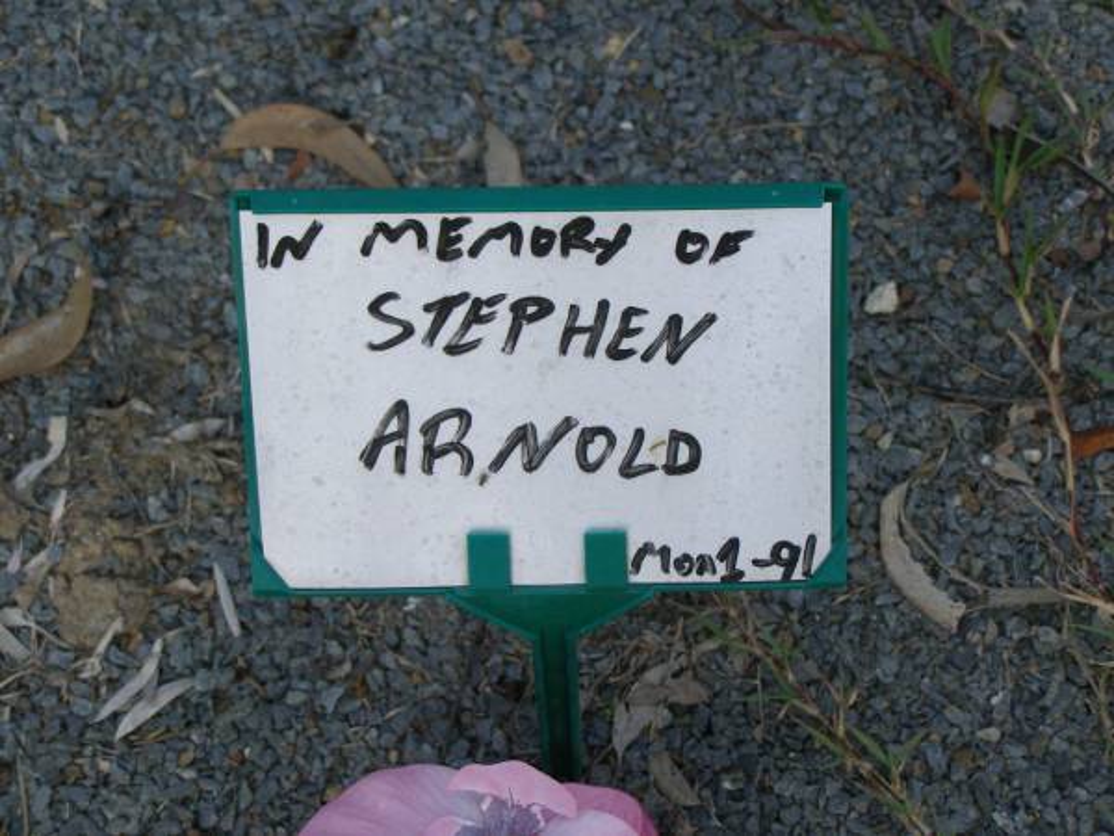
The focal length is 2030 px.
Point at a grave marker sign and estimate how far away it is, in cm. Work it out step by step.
Location: (544, 396)
Edges: (244, 391), (840, 396)
Size in the image = sqrt((840 - 244)^2 + (396 - 391)^2) = 596 px
Physical size: about 15.2 cm
Depth = focal length * physical size / size in the image = 2030 * 15.2 / 596 = 51.8 cm
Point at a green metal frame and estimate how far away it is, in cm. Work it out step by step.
Location: (604, 550)
Edges: (548, 768), (604, 188)
Size in the image = sqrt((604 - 548)^2 + (768 - 188)^2) = 583 px
Physical size: about 15.0 cm
Depth = focal length * physical size / size in the image = 2030 * 15.0 / 583 = 52.2 cm
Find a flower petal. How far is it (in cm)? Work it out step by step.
Location: (517, 786)
Edges: (457, 773), (574, 799)
Size in the image = sqrt((574 - 457)^2 + (799 - 773)^2) = 120 px
Physical size: about 3.0 cm
Depth = focal length * physical size / size in the image = 2030 * 3.0 / 120 = 50.8 cm
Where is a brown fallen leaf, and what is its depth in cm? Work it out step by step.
Location: (309, 140)
Edges: (236, 119), (398, 182)
Size in the image = sqrt((398 - 236)^2 + (182 - 119)^2) = 174 px
Physical size: about 5.2 cm
Depth = focal length * physical size / size in the image = 2030 * 5.2 / 174 = 60.7 cm
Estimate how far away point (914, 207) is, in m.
0.61
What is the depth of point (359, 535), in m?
0.52
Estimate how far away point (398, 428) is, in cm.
51.7
